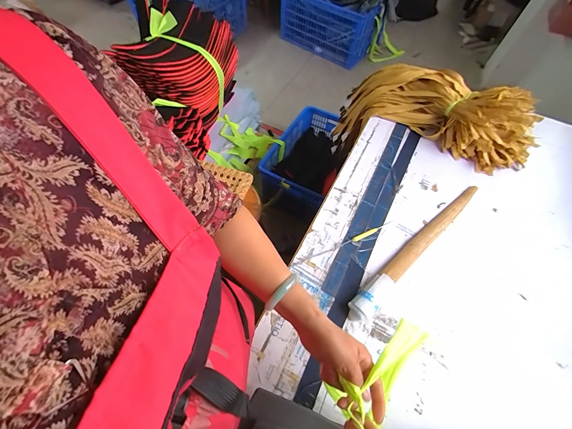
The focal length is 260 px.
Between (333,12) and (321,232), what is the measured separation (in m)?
2.128

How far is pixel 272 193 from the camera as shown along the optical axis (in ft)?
4.922

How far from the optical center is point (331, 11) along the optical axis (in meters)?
2.026

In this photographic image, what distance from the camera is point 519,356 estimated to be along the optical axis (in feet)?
1.780

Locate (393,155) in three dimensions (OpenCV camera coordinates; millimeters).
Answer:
(347, -190, 838)

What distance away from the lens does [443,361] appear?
0.535 m

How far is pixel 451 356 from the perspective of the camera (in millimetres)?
537

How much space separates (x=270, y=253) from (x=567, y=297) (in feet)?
2.462

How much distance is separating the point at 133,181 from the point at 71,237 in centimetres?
5.3

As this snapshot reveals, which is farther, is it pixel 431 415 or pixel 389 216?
pixel 389 216

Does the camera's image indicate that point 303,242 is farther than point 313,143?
No

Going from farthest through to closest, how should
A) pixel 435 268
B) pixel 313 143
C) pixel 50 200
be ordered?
1. pixel 313 143
2. pixel 435 268
3. pixel 50 200

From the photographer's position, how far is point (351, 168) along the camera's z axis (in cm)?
79.2

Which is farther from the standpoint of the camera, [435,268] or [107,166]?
[435,268]

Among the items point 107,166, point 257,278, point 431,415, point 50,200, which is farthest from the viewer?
point 431,415

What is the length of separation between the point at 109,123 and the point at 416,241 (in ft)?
2.204

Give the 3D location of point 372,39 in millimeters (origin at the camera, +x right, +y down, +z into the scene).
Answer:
(759, -1533, 2278)

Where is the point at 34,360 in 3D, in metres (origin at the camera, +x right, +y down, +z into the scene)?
(-0.123, 0.071, 0.127)

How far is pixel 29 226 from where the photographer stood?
0.132 m

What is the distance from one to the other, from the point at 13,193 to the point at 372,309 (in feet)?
1.884

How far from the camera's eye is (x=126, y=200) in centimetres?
18.2

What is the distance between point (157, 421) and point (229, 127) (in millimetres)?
1506

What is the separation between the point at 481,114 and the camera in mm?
754
